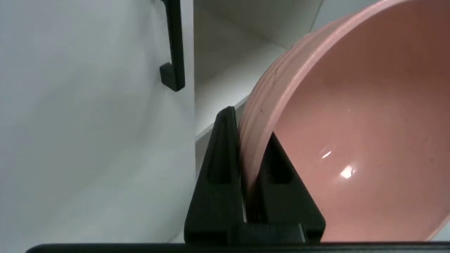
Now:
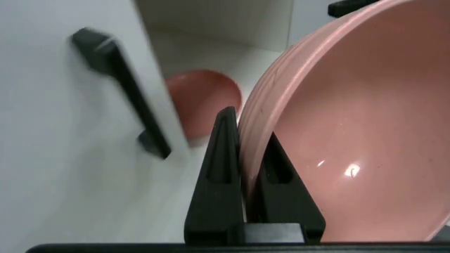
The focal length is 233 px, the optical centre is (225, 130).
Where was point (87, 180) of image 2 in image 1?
[119, 75]
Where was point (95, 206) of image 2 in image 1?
[117, 100]
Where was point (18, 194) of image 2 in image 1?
[76, 57]
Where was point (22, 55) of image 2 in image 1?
out of view
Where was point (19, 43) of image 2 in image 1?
out of view
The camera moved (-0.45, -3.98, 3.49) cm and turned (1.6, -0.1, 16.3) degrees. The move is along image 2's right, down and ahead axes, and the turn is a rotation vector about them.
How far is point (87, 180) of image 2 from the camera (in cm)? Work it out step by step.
In image 1: (119, 75)
Lens distortion: small
With the camera's turn undone = (119, 75) rotated by (-1.6, 0.1, -16.3) degrees = (110, 113)
Disparity in y = 113 - 180 = -67 px
Pixels from centre = 113 - 130 = -17 px
Depth = (focal length * move down - pixels from centre * move ahead) / disparity = (233 * (-3.98) - (-17) * 3.49) / (-67) = (-927.34 - (-59.33)) / (-67) = -868.01 / (-67) = 13.0 cm
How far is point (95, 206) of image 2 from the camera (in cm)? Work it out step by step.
In image 1: (117, 100)
Lens distortion: small
With the camera's turn undone = (117, 100) rotated by (-1.6, 0.1, -16.3) degrees = (114, 138)
Disparity in y = 138 - 206 = -68 px
Pixels from centre = 138 - 130 = 8 px
Depth = (focal length * move down - pixels from centre * move ahead) / disparity = (233 * (-3.98) - 8 * 3.49) / (-68) = (-927.34 - 27.92) / (-68) = -955.26 / (-68) = 14.0 cm
